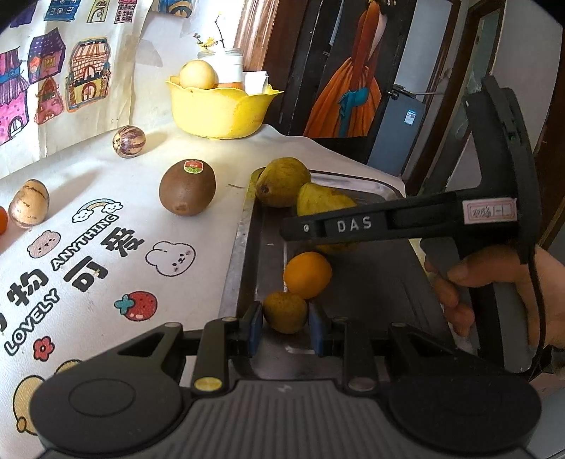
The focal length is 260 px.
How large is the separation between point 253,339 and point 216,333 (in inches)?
0.94

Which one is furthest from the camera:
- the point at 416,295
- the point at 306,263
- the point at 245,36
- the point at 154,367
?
the point at 245,36

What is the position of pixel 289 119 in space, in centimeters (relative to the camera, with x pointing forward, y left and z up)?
(73.2, -1.3, 38.2)

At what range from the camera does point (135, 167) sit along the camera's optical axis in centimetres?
29.5

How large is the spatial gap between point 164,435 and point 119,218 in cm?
22.9

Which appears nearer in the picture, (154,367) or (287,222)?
(154,367)

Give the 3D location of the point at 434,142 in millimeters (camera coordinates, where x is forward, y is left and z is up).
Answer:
(1882, -1297, 893)

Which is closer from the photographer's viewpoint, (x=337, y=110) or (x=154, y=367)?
(x=154, y=367)

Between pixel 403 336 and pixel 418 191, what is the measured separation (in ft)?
8.001

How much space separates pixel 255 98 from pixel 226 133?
0.258 feet

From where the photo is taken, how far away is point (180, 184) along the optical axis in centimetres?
21.4

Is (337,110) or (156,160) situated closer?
(156,160)

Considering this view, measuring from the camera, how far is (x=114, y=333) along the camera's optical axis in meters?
0.132

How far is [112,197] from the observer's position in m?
0.237

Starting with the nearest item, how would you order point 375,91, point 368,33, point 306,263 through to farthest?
1. point 306,263
2. point 368,33
3. point 375,91

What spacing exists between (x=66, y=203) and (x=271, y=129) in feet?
1.389

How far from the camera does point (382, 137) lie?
1578 millimetres

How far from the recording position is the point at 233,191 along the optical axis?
29.6 cm

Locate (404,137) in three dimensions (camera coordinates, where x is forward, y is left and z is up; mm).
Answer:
(1604, -841, 764)

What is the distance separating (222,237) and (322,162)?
28.3cm

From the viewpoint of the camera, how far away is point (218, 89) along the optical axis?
0.324m

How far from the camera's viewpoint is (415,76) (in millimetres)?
1686

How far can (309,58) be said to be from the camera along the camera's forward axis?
2.035 ft
